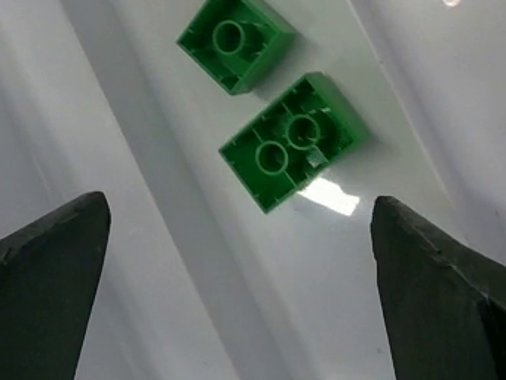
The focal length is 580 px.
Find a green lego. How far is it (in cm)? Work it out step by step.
Pixel: (310, 125)
Edges: (241, 180), (344, 100)
Size in pixels = sqrt((344 - 241)^2 + (180 - 100)^2) = 130 px
Physical size: about 5.0 cm
Depth = focal length * physical size / size in pixels = 580 * 5.0 / 130 = 22.3 cm
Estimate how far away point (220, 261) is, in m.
0.249
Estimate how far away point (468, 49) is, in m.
0.211
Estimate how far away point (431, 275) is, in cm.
10.0
